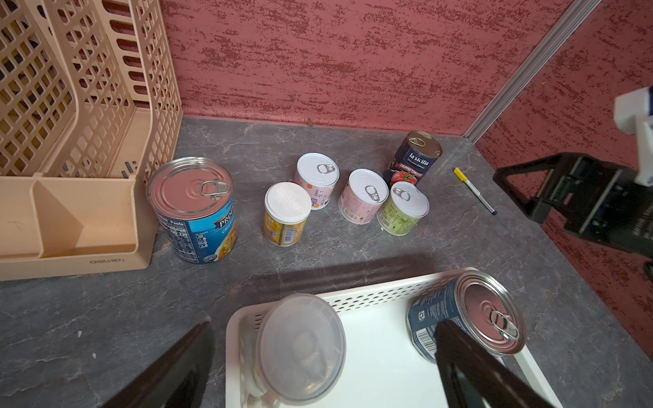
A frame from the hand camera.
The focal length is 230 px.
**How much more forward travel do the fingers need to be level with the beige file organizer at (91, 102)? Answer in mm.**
278 millimeters more.

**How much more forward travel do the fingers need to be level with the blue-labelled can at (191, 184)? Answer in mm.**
179 millimeters more.

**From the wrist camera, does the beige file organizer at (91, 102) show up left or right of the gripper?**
Left for the beige file organizer at (91, 102).

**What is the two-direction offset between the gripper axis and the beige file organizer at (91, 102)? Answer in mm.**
Move 321 millimeters left and 61 millimeters up.

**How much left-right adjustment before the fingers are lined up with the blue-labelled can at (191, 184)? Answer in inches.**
Best guess: 5.9 inches left.

